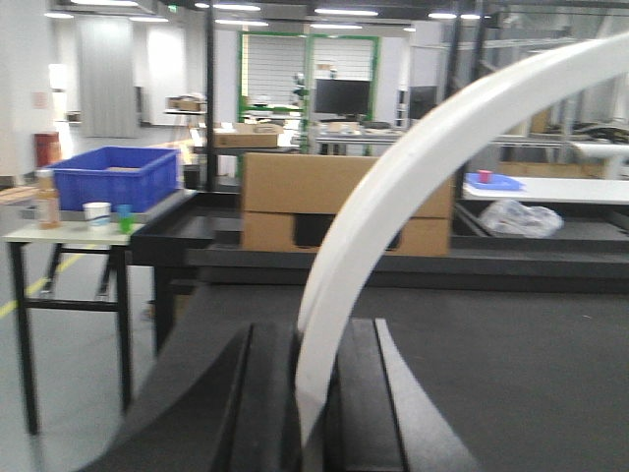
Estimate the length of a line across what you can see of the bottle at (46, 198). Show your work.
Real size ~ 18.7 cm
Edge pixels: (45, 168), (48, 228)
Size in pixels = sqrt((48 - 45)**2 + (228 - 168)**2) = 60 px
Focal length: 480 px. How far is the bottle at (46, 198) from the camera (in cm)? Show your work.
Depth = focal length * real size / size in pixels = 480 * 18.7 / 60 = 149.6 cm
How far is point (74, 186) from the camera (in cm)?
160.7
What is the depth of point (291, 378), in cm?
8.6
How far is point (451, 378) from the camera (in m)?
0.763
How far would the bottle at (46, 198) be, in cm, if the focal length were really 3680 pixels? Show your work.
Depth = focal length * real size / size in pixels = 3680 * 18.7 / 60 = 1146.9 cm
